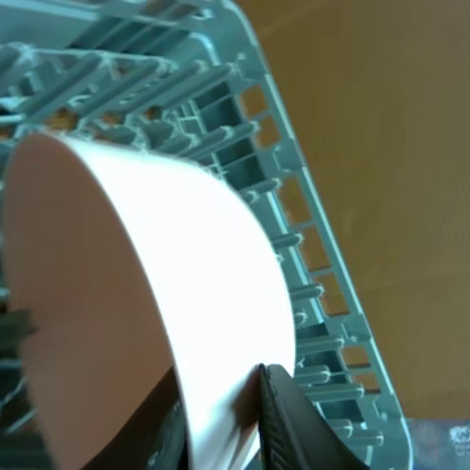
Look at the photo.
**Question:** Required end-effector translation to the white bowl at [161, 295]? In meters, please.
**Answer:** To get to the white bowl: 0.012 m to the left, 0.028 m up and 0.005 m back.

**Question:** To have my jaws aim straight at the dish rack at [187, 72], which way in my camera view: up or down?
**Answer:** Up, toward the dish rack.

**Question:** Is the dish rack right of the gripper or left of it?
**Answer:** From what I can see, left.

